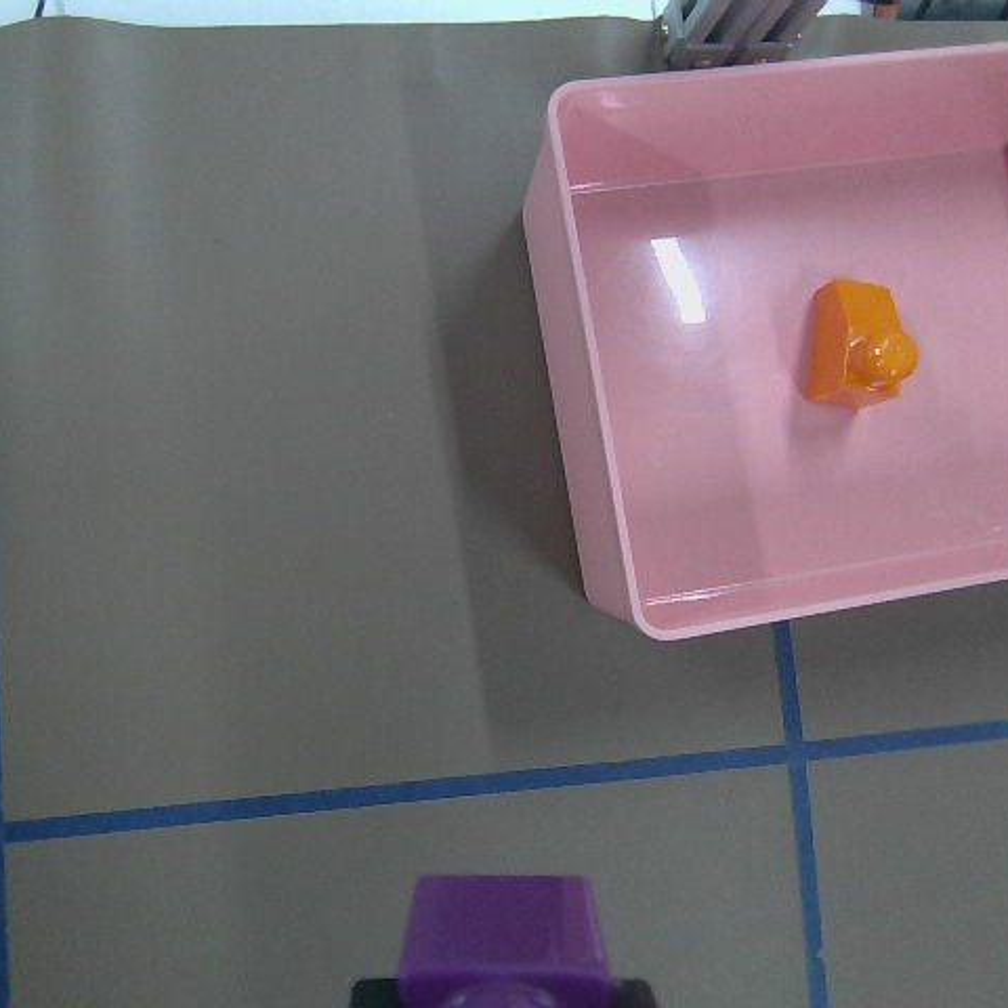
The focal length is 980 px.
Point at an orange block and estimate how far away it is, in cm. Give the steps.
Position in the image: (864, 355)
Edge pixels: (859, 408), (870, 285)
Apparent size = √((870 − 859)² + (408 − 285)²) = 123 px
Real size ≈ 6.5 cm
Distance from the camera = focal length × real size ÷ apparent size = 980 × 6.5 ÷ 123 = 51.8 cm
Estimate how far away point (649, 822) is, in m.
0.499
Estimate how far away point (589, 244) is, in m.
0.521
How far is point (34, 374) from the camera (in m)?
0.483
